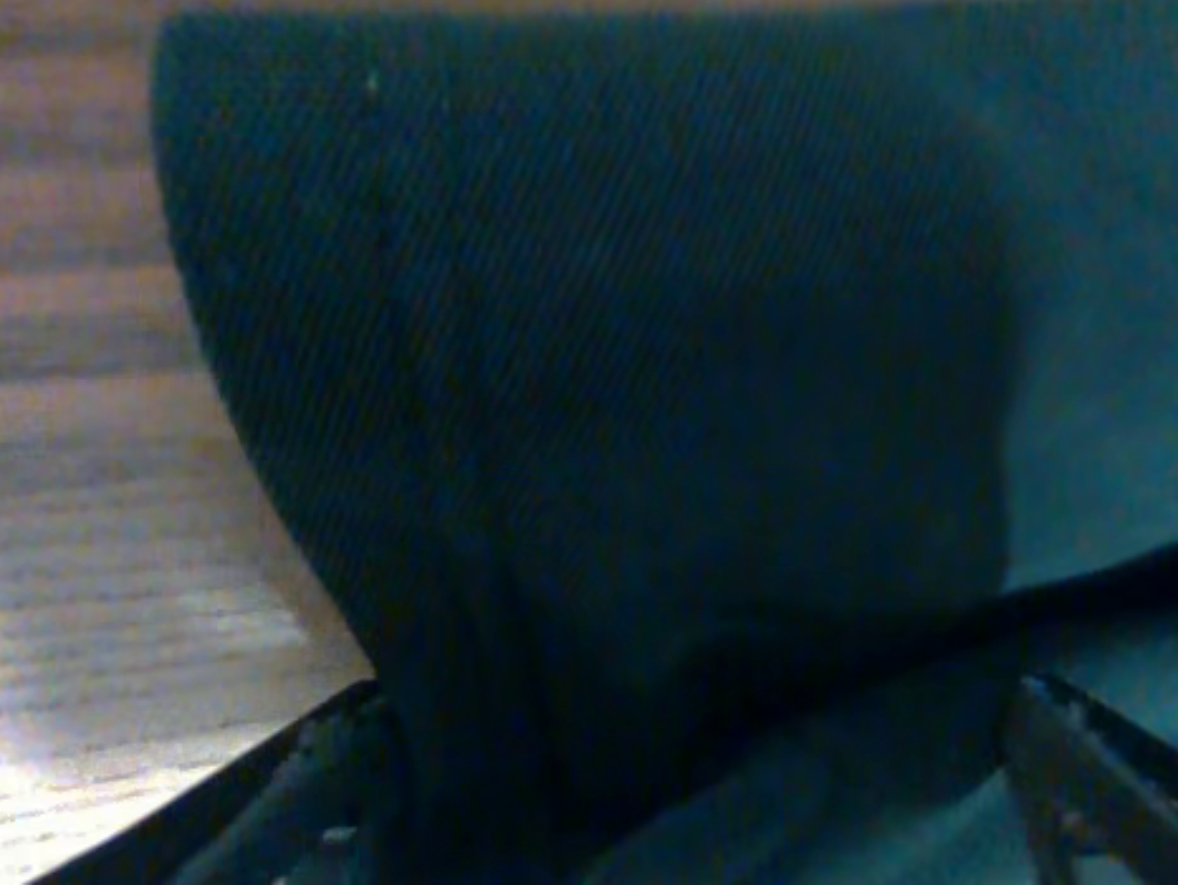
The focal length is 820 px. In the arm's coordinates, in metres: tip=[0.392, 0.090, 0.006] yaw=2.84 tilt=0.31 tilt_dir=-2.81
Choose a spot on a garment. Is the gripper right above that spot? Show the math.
Garment: pixel (767, 332)
Where the gripper would land: (686, 681)
Error right in the picture ~ 0.008 m
Error up in the picture ~ 0.043 m
Picture right, in the arm's axes = (cos(yaw), sin(yaw)) = (cos(2.84), sin(2.84)) = (-0.955, 0.297)
Picture up, in the arm's axes = (-sin(yaw), cos(yaw)) = (-0.297, -0.955)
Move = error right * picture right + error up * picture up = 0.008 * (-0.955, 0.297) + 0.043 * (-0.297, -0.955) = (-0.020, -0.039) m
Goal = tip + move = (0.392, 0.090) + (-0.020, -0.039) = (0.372, 0.051) m
Length of the move = sqrt((-0.020)**2 + (-0.039)**2) = 0.044 m
Lined up (within 0.02 m)? 0.044 >= 0.02, so no
